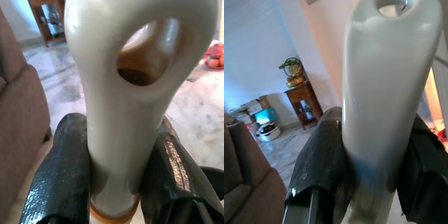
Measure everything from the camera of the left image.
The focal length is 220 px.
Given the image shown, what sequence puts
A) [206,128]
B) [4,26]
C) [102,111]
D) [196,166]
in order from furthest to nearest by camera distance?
[206,128]
[4,26]
[196,166]
[102,111]

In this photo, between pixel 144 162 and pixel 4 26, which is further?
pixel 4 26

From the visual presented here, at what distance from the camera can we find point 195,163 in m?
0.08

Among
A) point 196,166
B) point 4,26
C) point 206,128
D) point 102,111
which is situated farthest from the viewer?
point 206,128

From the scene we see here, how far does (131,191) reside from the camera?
0.254ft

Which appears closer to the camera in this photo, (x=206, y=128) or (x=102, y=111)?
(x=102, y=111)

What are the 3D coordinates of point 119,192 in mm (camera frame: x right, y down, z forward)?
(2, 28, 76)

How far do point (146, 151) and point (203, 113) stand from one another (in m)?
1.19

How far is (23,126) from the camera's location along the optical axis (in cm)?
90.5

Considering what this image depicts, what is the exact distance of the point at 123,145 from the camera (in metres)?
0.06

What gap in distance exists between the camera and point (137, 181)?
75mm

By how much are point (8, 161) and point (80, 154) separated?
85.7 cm

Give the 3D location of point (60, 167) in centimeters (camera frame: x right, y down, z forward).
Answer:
(-1.5, 1.6, 6.2)

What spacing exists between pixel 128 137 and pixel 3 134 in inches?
33.47

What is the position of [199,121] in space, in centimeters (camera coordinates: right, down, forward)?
(43.4, 4.5, 112.3)

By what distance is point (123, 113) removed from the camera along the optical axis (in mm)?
55

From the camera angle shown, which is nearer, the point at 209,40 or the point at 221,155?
the point at 209,40

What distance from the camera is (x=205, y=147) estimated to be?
97.6cm

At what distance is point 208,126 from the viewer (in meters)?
1.08

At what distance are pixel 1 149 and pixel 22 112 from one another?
0.18 m

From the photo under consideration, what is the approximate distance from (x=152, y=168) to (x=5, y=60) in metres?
0.94

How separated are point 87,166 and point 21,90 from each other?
93.0cm

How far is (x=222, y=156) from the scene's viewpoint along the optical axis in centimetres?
91.7
